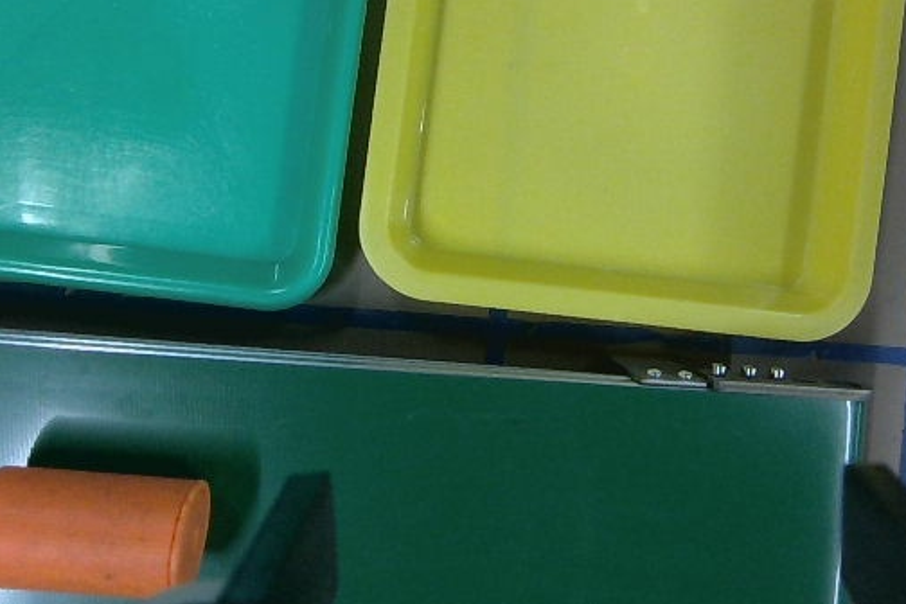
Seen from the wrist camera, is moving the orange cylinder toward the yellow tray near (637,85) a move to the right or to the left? right
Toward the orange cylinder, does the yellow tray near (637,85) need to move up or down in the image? down
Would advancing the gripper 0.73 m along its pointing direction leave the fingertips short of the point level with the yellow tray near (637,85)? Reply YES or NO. NO
